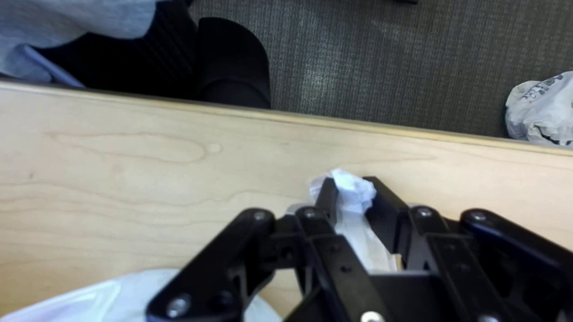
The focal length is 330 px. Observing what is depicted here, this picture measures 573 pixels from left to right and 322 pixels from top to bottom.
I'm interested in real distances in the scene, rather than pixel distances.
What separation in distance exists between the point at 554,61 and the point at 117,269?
117.8cm

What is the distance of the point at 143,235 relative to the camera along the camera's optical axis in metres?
0.168

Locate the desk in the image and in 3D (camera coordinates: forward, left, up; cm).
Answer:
(134, 196), at (16.3, 7.7, -1.7)

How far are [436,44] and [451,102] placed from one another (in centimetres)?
16.7

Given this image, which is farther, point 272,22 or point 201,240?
point 272,22

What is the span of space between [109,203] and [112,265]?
0.034m

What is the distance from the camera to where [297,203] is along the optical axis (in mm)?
168

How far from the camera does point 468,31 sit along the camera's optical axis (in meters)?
0.891

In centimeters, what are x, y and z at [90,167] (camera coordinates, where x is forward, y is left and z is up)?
(15.9, 9.6, -0.2)

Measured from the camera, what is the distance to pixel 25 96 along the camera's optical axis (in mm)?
150

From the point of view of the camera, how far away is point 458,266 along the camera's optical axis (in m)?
0.089

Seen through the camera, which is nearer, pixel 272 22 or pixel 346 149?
pixel 346 149

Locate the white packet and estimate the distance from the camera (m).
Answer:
(356, 223), 0.121 m

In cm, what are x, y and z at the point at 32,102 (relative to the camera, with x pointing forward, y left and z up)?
(15.1, 11.7, 2.7)

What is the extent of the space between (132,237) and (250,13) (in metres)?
0.795

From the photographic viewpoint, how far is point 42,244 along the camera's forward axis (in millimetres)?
167

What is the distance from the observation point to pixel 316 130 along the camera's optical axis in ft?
0.526

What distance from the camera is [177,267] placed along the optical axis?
17.4 centimetres
